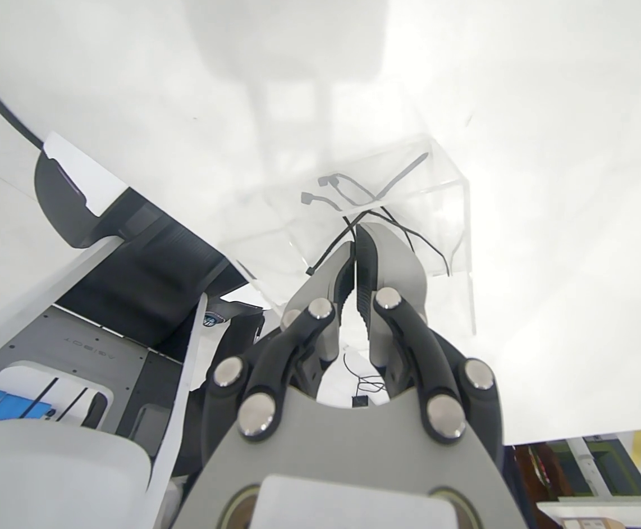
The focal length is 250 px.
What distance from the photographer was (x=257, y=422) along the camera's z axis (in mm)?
61

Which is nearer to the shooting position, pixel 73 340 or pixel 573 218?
pixel 573 218

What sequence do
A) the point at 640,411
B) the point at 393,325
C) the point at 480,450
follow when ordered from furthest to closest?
the point at 640,411 → the point at 393,325 → the point at 480,450

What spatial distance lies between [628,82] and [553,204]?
54 millimetres

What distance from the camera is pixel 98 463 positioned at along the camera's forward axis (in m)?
0.243

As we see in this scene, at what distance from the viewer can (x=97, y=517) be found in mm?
244

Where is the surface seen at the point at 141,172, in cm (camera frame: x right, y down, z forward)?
(-8.6, -4.6, 13.3)

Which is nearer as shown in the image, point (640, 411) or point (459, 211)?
point (459, 211)

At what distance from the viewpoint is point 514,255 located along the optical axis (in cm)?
13.7

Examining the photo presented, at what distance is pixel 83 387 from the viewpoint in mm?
478

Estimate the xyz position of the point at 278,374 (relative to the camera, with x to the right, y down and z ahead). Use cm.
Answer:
(-1.0, 2.8, 7.1)

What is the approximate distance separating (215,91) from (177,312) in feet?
1.819

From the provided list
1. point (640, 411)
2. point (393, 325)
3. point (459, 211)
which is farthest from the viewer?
point (640, 411)

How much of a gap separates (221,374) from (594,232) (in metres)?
0.189

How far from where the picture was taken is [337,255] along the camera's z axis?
0.117 meters

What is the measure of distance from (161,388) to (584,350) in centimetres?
63.7

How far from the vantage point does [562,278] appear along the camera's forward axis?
0.473ft

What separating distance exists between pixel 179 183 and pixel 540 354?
0.302 meters

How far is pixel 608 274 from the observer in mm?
136

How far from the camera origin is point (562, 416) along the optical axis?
0.968 feet

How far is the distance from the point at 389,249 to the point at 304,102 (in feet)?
0.233

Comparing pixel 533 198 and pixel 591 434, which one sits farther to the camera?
pixel 591 434

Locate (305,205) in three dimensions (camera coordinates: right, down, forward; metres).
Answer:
(-0.007, -0.032, 0.133)
